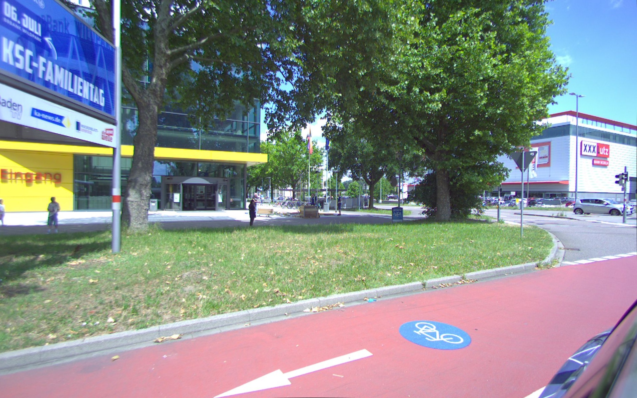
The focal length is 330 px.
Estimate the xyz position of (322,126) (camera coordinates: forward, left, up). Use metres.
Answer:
(15.51, -0.37, 3.11)

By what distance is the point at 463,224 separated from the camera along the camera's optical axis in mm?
14166

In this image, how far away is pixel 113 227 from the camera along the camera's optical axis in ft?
34.1

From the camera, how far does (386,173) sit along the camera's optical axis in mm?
41174

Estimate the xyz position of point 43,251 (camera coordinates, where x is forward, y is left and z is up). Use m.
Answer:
(7.36, 6.04, -1.22)

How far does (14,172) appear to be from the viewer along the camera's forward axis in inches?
925

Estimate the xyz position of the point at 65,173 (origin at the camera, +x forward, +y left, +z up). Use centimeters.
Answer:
(2543, 1917, 161)

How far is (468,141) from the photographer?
1750cm

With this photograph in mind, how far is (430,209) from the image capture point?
18741mm

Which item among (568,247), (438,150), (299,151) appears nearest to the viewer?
(568,247)

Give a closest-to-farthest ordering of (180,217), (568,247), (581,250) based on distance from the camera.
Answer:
1. (581,250)
2. (568,247)
3. (180,217)

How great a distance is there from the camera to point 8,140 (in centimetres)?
630

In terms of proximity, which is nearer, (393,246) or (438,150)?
(393,246)

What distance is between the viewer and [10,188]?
76.8ft

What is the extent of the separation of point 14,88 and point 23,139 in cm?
250

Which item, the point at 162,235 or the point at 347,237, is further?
the point at 162,235

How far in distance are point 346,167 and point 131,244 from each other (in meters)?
30.6

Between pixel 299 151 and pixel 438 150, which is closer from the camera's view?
pixel 438 150

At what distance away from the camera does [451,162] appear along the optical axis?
637 inches

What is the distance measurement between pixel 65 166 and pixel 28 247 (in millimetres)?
21752

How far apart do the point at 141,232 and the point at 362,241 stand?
23.0 ft

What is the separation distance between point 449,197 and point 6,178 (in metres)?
29.5

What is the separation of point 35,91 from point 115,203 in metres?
2.95
